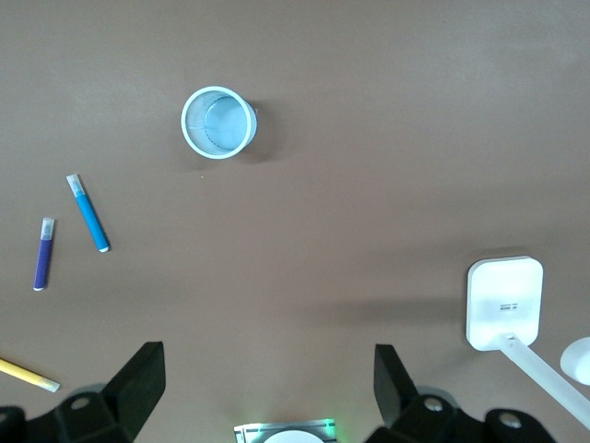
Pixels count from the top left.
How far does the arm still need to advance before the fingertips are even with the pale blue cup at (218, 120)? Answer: 40.2 cm
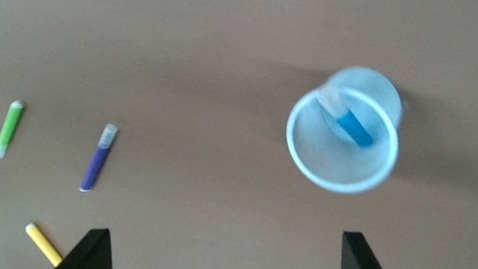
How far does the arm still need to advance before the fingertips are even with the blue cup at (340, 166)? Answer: 19.7 cm
